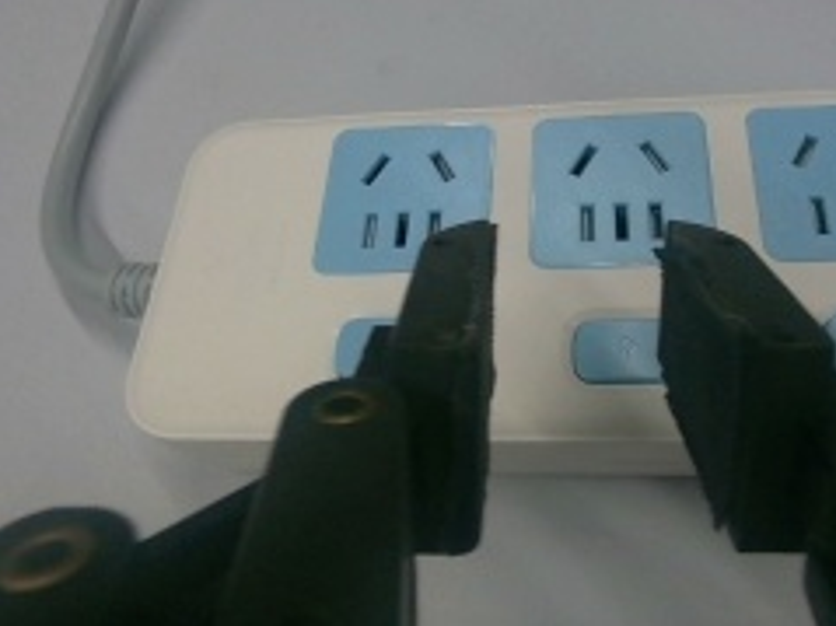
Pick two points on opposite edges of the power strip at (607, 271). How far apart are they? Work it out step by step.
Physical size ≈ 7.2 cm
Opposite edges: (600, 102), (617, 469)
Apparent size = √((617 − 600)² + (469 − 102)²) = 367 px
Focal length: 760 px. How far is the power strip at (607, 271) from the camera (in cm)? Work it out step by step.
Depth = focal length × physical size / apparent size = 760 × 7.2 / 367 = 14.9 cm
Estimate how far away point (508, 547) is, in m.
0.144
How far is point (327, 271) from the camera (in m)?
0.144
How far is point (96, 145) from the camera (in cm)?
20.7
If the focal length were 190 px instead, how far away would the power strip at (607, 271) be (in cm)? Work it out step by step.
Depth = focal length × physical size / apparent size = 190 × 7.2 / 367 = 3.7 cm
